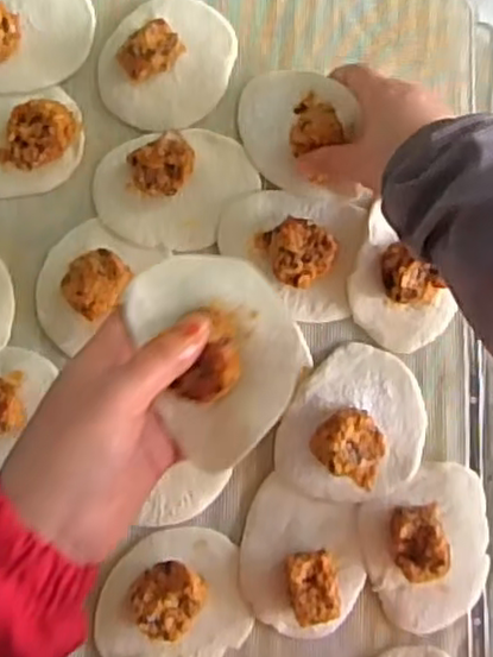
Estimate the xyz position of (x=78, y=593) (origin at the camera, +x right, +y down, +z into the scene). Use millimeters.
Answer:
(-72, 112, 350)

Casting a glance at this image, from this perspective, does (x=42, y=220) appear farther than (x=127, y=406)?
Yes

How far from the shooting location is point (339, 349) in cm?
55.1

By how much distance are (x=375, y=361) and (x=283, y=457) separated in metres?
0.090

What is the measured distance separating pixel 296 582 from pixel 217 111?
32.0 centimetres

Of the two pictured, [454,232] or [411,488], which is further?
[411,488]

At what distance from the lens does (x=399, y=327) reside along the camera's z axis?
1.824 ft

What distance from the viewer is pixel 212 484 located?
543 millimetres

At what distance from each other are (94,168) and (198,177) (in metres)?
0.074

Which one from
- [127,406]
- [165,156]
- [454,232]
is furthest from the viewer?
[165,156]

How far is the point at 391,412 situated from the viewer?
551 millimetres

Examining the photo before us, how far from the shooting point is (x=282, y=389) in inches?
15.99

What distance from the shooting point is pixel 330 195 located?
1.837 feet

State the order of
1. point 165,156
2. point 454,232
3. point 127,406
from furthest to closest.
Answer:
point 165,156
point 454,232
point 127,406

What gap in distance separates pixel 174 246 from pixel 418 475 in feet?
0.745

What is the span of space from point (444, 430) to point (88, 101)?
1.110 feet

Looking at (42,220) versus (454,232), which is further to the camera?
(42,220)

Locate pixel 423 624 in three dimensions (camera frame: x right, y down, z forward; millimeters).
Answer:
(116, 194, 549)

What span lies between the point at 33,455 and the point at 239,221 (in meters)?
0.261

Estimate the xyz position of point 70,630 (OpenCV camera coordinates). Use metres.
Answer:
(-0.077, 0.130, 0.357)

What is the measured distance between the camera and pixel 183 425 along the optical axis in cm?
40.9

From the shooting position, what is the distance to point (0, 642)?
1.031 feet

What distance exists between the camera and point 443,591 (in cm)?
55.1
